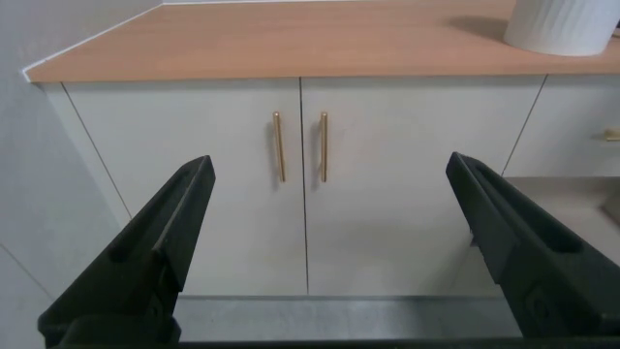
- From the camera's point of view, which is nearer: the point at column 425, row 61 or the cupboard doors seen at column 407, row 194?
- the point at column 425, row 61
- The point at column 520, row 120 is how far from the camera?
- about 509mm
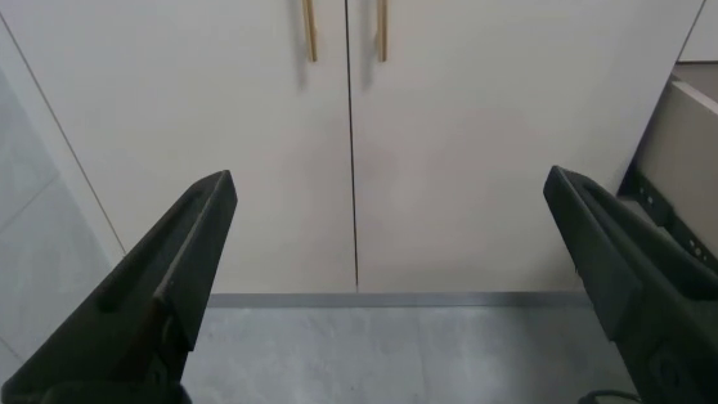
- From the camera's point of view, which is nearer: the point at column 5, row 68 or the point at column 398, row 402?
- the point at column 5, row 68
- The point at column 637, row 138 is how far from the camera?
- about 530mm
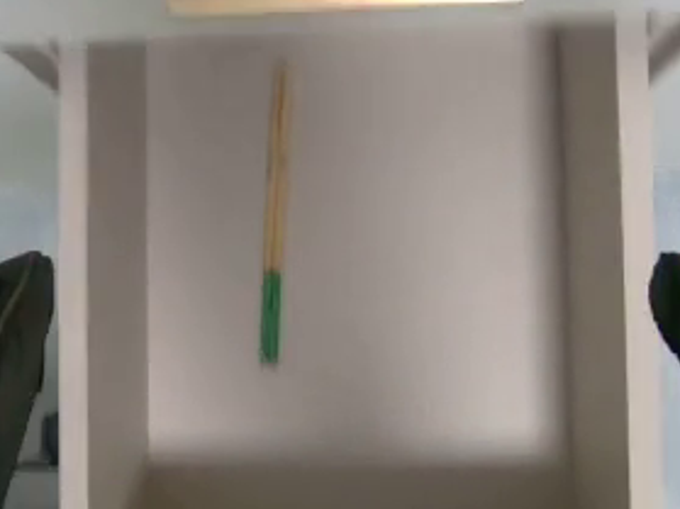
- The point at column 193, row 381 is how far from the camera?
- about 576mm
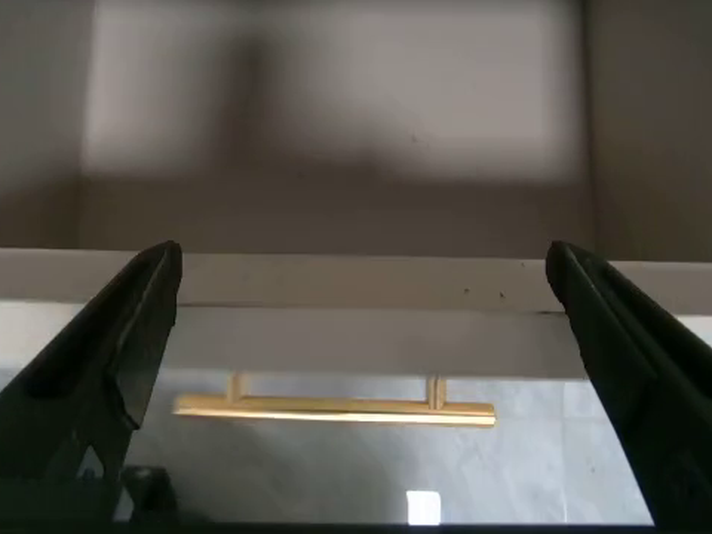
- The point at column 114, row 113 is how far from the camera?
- about 276mm
